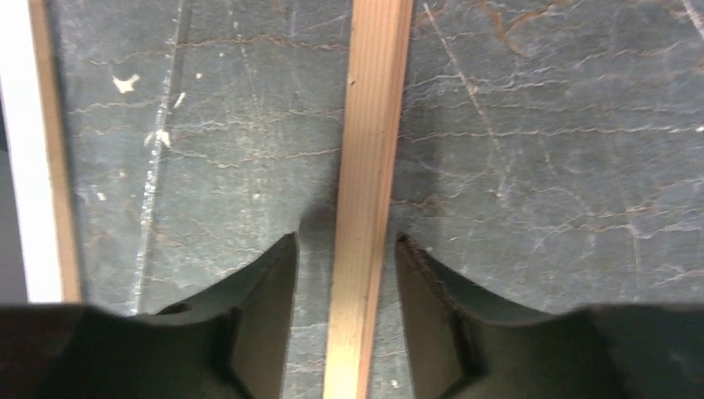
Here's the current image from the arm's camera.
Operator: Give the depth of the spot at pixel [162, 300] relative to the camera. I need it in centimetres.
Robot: Depth: 17.3cm.
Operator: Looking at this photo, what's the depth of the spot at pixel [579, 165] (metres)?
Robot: I'd estimate 0.144m.
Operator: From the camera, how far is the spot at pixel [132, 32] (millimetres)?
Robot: 139mm or so.
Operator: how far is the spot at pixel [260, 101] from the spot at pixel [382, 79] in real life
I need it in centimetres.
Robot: Best guess: 4.9cm.
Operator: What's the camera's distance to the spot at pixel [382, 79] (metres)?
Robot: 0.136m or so.
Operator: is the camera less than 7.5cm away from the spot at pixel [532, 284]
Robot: Nope.
